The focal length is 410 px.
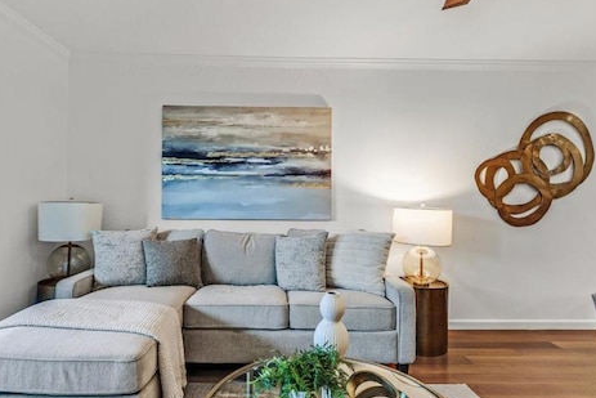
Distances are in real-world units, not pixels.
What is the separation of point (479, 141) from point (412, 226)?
1.15 m

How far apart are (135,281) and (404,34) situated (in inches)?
107

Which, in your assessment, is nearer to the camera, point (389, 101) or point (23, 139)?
point (23, 139)

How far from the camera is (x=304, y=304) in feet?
8.97

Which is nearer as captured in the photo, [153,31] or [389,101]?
[153,31]

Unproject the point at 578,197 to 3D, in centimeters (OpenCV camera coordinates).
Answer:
(249, -1, 381)

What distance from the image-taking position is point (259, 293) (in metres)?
2.90

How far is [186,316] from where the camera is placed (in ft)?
8.71

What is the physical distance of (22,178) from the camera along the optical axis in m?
2.92

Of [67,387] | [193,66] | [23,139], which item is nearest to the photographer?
[67,387]

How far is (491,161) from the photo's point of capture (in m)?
3.75

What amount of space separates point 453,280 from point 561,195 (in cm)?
121

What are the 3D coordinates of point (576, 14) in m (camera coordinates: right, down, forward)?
(1.82, -1.21, 2.80)

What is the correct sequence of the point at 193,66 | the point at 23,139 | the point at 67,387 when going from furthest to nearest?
1. the point at 193,66
2. the point at 23,139
3. the point at 67,387

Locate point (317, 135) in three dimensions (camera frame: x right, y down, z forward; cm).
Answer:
(17, -57, 368)

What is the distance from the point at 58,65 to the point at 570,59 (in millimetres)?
4462

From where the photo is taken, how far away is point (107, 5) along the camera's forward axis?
2.59m

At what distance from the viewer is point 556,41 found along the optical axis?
330 centimetres

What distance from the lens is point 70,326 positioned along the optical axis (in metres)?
1.97

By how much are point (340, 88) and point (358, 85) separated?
164 millimetres

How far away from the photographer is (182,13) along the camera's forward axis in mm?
2705

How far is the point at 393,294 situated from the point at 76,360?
196cm

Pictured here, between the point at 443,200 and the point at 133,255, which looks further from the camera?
the point at 443,200
